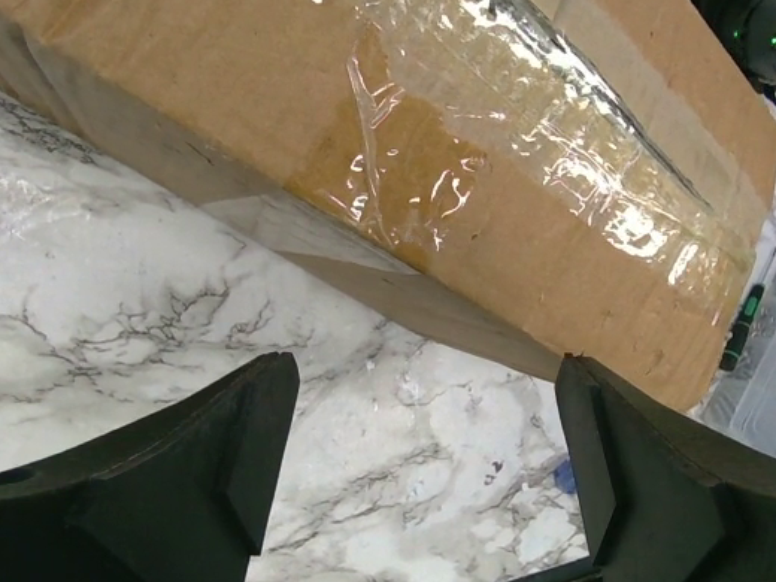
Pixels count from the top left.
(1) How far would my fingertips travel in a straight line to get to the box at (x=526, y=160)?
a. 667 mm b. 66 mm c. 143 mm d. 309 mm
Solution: b
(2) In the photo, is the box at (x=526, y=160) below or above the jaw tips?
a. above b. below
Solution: a
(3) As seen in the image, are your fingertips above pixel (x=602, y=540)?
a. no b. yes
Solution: b
